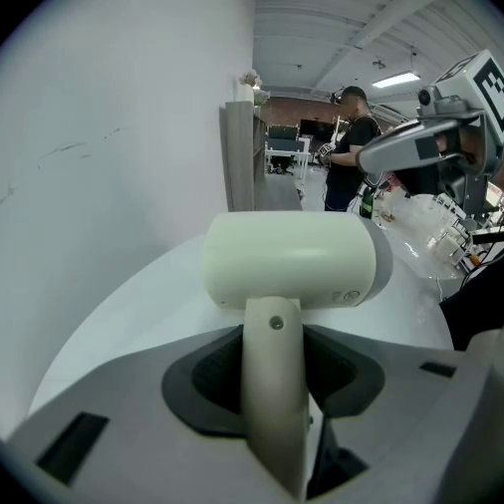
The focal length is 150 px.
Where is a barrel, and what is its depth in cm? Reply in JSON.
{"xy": [293, 261], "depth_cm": 8.3}
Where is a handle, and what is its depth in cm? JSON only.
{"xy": [274, 387], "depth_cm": 6.3}
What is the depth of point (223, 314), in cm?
14.0
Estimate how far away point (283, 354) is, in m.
0.07
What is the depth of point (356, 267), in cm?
8.3
